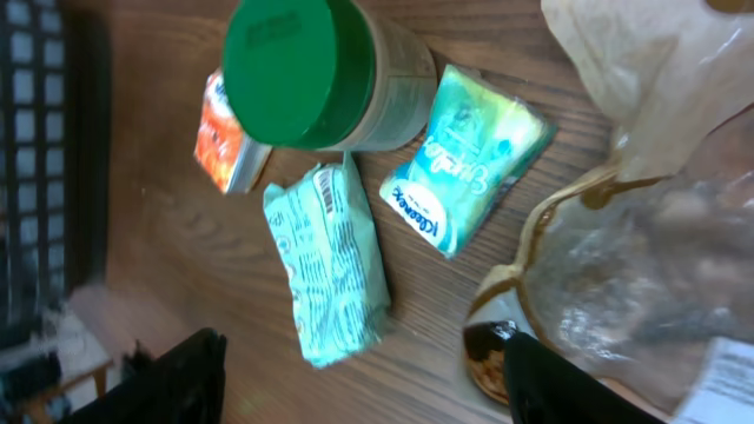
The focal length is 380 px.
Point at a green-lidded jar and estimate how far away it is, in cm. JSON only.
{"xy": [328, 70], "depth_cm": 13.3}
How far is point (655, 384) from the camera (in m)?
0.125
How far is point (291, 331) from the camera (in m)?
0.289
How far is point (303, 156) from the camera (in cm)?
26.1
